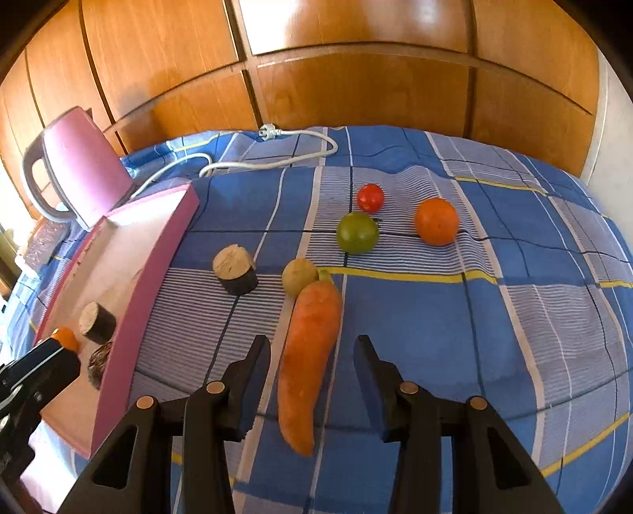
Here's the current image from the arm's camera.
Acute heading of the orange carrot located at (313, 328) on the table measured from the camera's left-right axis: 78 degrees
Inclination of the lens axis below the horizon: 46 degrees
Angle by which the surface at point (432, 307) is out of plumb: 90 degrees
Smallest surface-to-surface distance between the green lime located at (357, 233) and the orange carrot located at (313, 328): 3 cm
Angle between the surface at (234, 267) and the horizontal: 12 degrees
